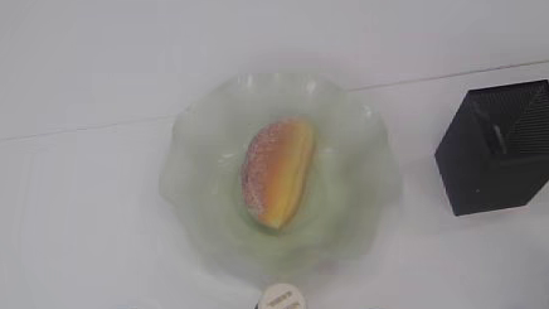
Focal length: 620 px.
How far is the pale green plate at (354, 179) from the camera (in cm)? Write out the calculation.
True size ~ 21.3 cm
Edges: (189, 235), (377, 115)
Size in the image = sqrt((377 - 189)**2 + (235 - 115)**2) = 223 px
Depth = focal length * true size / size in the image = 620 * 21.3 / 223 = 59.2 cm
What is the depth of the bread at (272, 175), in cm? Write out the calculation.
True size ~ 10.5 cm
Edges: (261, 223), (287, 119)
Size in the image = sqrt((287 - 261)**2 + (223 - 119)**2) = 107 px
Depth = focal length * true size / size in the image = 620 * 10.5 / 107 = 60.8 cm
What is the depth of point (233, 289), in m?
0.571
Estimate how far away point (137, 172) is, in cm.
63.1
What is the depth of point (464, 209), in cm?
59.1
